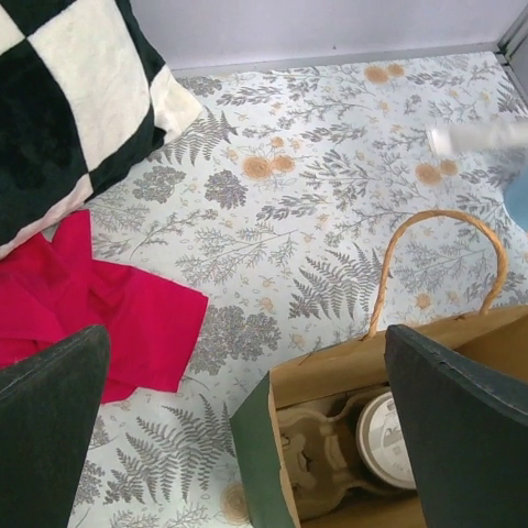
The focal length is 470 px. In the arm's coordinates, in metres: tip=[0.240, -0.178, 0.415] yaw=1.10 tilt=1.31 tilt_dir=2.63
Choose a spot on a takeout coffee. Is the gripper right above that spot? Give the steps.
Takeout coffee: at (388, 440)
Going straight down, the gripper lands at: (189, 441)
Error right in the image ≈ 0.178 m
Error up in the image ≈ -0.006 m
Image right, in the arm's axes = (cos(yaw), sin(yaw)) = (cos(1.10), sin(1.10)) = (0.454, 0.891)
Image up, in the arm's axes = (-sin(yaw), cos(yaw)) = (-0.891, 0.454)
Move = error right × image right + error up × image up = 0.178 × (0.454, 0.891) + (-0.006) × (-0.891, 0.454) = (0.086, 0.156) m
New position = tip + move = (0.240, -0.178) + (0.086, 0.156) = (0.326, -0.022) m
Length of the move = √(0.086² + 0.156²) = 0.178 m
Lined up (within 0.02 m)? 0.178 ≥ 0.02, so no
